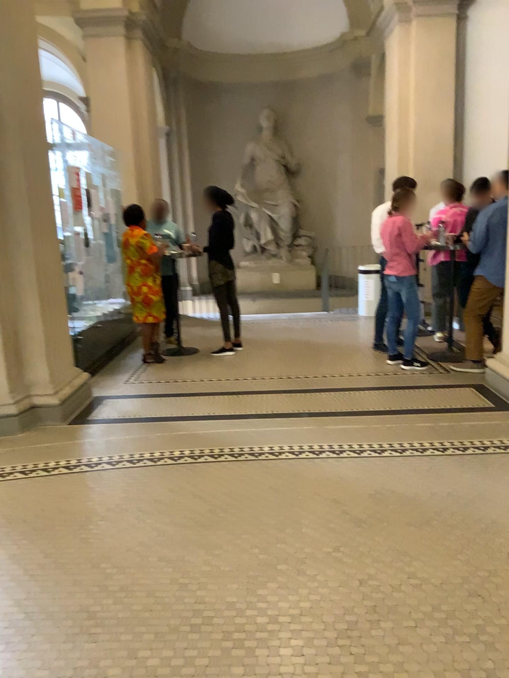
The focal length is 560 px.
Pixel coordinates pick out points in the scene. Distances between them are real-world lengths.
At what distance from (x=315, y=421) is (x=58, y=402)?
1.92 metres

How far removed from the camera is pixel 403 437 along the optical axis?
3.62 metres

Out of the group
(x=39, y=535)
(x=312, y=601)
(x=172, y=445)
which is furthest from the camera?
(x=172, y=445)

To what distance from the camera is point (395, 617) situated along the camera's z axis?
2006 millimetres

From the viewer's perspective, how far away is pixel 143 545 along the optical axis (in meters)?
2.51

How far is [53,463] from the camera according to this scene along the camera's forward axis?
11.3 feet

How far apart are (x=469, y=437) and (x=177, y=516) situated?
75.1 inches

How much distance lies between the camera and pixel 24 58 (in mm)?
3814

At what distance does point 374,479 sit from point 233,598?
1198 mm

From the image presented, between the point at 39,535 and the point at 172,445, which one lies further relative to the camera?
the point at 172,445

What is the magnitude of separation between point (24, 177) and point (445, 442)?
3327mm

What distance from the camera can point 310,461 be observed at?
335 cm

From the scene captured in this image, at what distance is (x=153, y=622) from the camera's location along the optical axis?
2031 millimetres

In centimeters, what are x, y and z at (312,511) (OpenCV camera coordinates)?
(28, 85, 276)

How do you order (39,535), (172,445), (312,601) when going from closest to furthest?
1. (312,601)
2. (39,535)
3. (172,445)

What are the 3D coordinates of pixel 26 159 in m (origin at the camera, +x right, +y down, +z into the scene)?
(-1.60, -1.24, 3.93)

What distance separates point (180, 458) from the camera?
346 cm

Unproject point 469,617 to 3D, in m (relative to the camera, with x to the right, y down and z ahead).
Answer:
(0.75, 0.99, 1.99)

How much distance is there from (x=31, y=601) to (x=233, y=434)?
1.82m

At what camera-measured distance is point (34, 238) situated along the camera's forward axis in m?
4.06

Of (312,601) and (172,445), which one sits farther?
(172,445)

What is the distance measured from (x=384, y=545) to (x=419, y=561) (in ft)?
0.56
